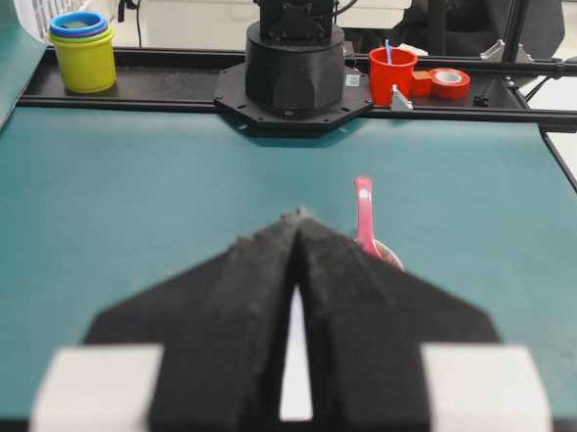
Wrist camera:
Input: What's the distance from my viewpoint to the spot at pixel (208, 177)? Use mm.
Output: 678 mm
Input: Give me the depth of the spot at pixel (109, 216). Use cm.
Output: 61.6 cm
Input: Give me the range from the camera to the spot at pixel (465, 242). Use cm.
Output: 60.5 cm
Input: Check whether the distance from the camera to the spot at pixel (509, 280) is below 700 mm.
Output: yes
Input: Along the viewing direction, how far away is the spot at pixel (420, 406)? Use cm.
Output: 6.0 cm
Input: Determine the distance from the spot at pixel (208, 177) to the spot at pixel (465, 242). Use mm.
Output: 277 mm
